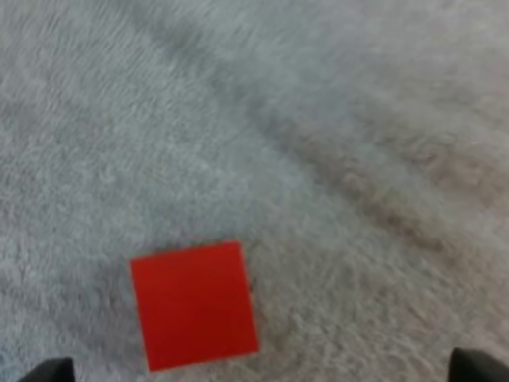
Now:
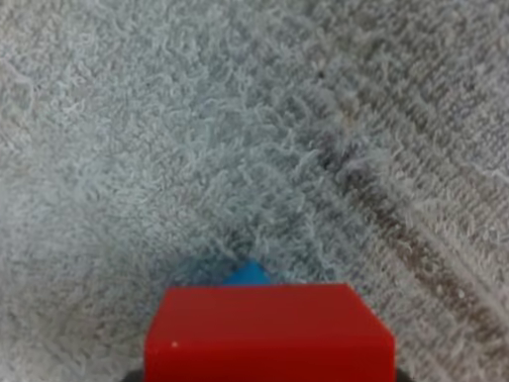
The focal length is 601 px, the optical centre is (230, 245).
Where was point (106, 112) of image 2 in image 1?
out of view
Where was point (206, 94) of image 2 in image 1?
out of view
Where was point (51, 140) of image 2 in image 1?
out of view
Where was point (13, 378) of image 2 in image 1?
out of view
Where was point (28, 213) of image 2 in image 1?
out of view
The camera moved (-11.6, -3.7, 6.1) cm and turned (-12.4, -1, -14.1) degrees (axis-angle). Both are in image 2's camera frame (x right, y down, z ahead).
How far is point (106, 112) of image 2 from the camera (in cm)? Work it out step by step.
Match in image 1: out of view, so can't triangulate
Depth ≈ 17.1 cm
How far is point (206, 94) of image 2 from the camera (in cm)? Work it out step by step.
Match in image 1: out of view, so can't triangulate
Depth ≈ 17.0 cm
